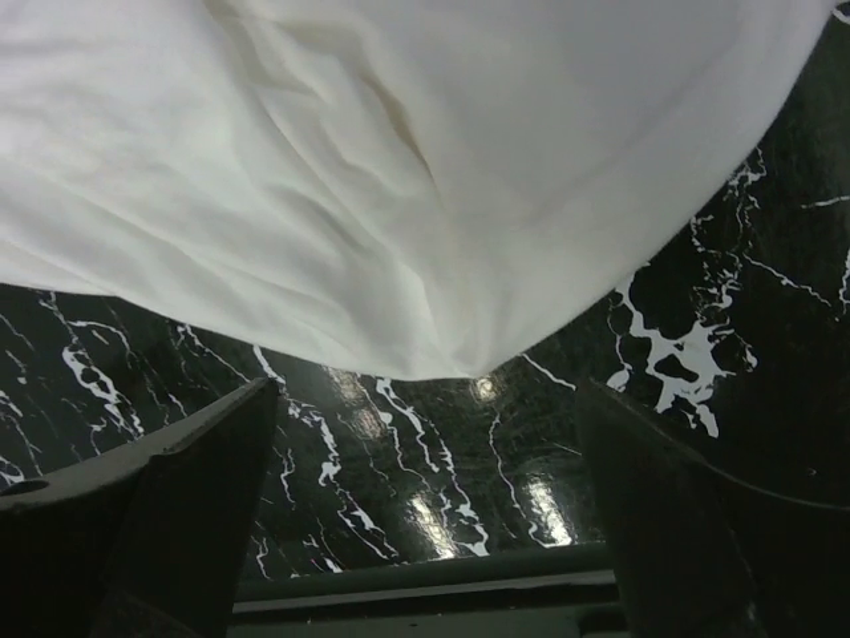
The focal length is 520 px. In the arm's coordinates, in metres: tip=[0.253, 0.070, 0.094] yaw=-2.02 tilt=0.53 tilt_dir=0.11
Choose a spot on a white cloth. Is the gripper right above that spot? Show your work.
White cloth: pixel (379, 186)
Where the gripper would land: (475, 306)
Gap right in the picture ≈ -0.038 m
Gap up in the picture ≈ 0.046 m
Picture right, in the arm's axes = (cos(yaw), sin(yaw)) = (cos(-2.02), sin(-2.02)) = (-0.434, -0.901)
Picture up, in the arm's axes = (-sin(yaw), cos(yaw)) = (0.901, -0.434)
Move = gap right × picture right + gap up × picture up = -0.038 × (-0.434, -0.901) + 0.046 × (0.901, -0.434) = (0.058, 0.014) m
Target = tip + move = (0.253, 0.070) + (0.058, 0.014) = (0.311, 0.084) m
Length of the move = √(0.058² + 0.014²) = 0.060 m
Lined up (within 0.02 m)? 0.060 ≥ 0.02, so no
